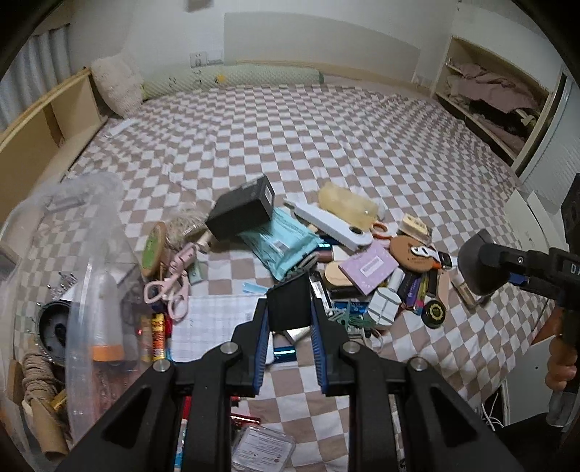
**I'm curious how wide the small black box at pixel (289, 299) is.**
Around 0.9in, I'd say.

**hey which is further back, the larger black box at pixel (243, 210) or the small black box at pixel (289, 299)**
The larger black box, I'd say.

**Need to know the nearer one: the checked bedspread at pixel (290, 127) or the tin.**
The tin is the nearer one.

